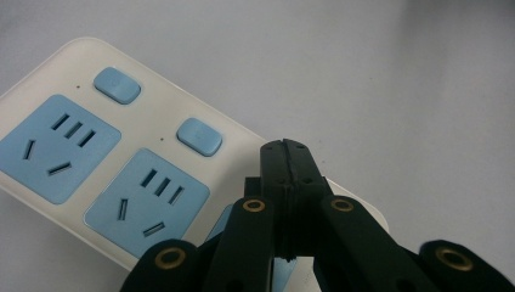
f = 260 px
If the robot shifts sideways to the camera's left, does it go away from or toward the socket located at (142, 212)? toward
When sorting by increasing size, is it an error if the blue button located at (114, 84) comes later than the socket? yes
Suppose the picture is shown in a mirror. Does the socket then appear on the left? no
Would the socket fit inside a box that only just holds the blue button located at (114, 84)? no
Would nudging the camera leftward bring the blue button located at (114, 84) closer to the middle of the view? yes
